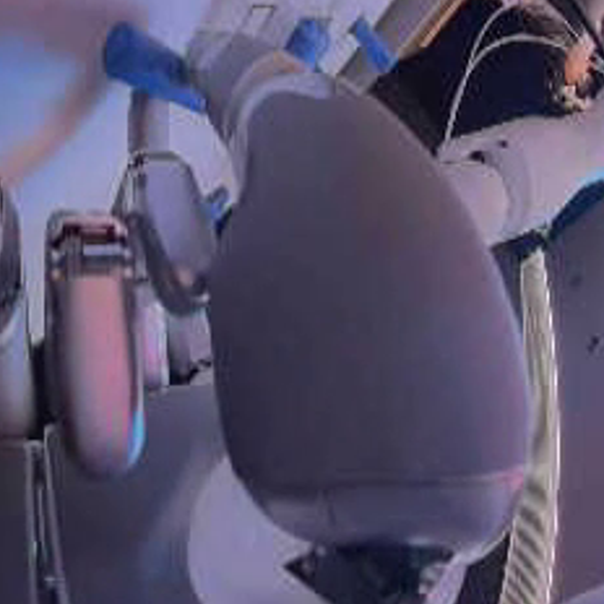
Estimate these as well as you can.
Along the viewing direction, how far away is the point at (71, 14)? 7.0 cm.
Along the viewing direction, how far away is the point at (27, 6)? 5.7 cm.
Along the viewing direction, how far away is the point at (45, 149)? 10.6 cm.
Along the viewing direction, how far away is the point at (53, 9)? 6.4 cm.
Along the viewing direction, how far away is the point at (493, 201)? 36.0 cm.
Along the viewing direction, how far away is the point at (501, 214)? 37.1 cm.
